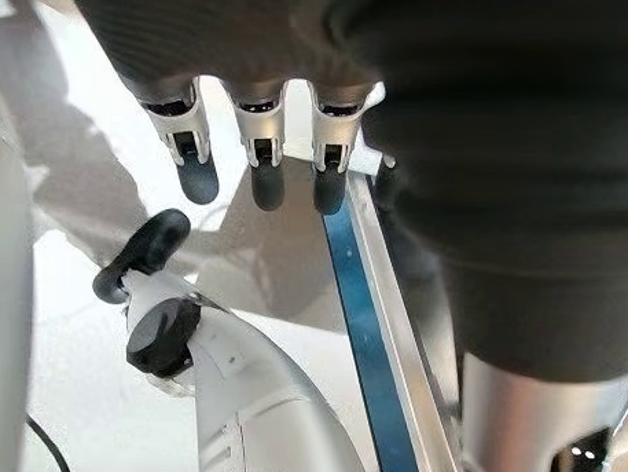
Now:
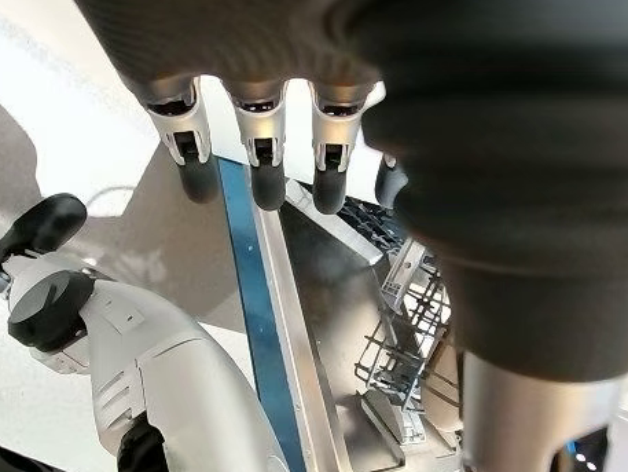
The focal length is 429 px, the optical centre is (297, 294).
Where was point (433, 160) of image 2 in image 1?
on the gripper
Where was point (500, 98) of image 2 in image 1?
on the gripper
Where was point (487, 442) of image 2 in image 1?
on the gripper
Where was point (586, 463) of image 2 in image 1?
on the gripper
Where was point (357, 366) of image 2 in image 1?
hidden
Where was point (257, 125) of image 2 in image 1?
on the gripper
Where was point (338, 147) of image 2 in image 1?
on the gripper
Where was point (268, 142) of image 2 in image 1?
on the gripper
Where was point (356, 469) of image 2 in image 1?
out of view
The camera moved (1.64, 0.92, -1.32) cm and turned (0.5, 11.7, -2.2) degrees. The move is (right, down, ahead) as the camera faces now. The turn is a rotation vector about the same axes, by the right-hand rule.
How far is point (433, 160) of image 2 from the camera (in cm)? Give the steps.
Same point in image 1: it moves with the camera, so can't triangulate
Depth ≈ 6.2 cm
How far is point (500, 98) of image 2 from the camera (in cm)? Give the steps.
Same point in image 1: it moves with the camera, so can't triangulate
Depth ≈ 5.3 cm
